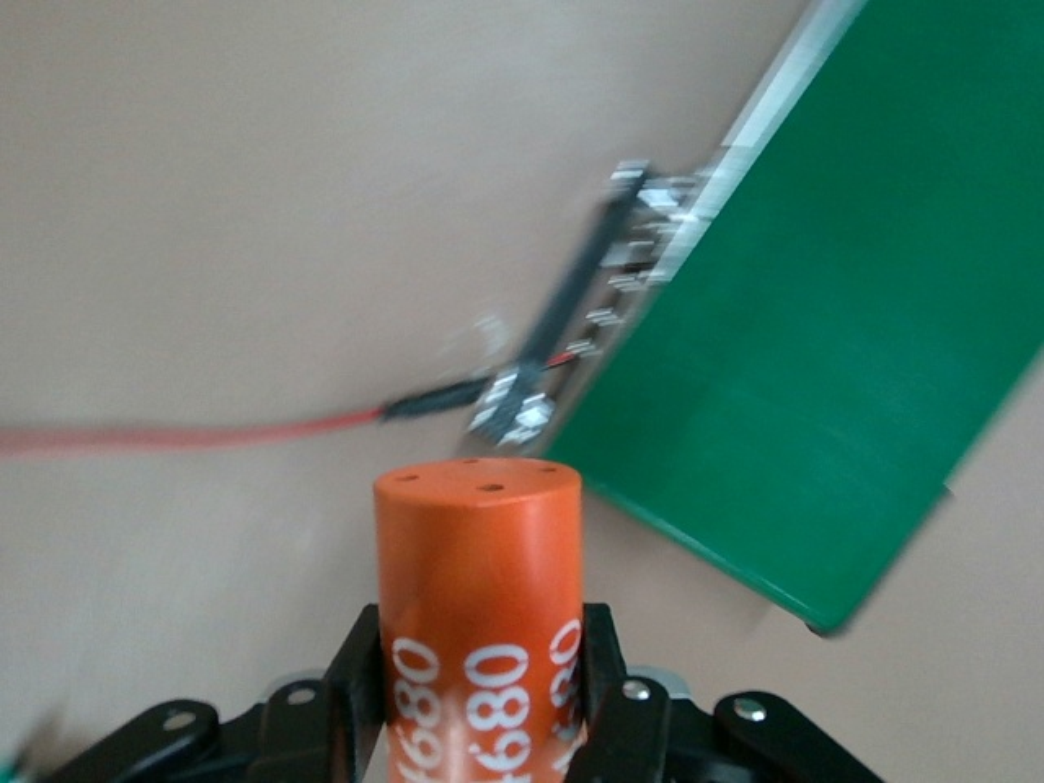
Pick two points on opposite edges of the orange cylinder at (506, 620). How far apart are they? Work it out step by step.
Real span ≈ 4.1 cm
Edge pixels: (381, 622), (581, 619)
Span in the image = √((581 − 381)² + (622 − 619)²) = 200 px
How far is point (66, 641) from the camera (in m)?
0.29
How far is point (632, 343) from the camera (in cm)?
22.7
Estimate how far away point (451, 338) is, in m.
0.29
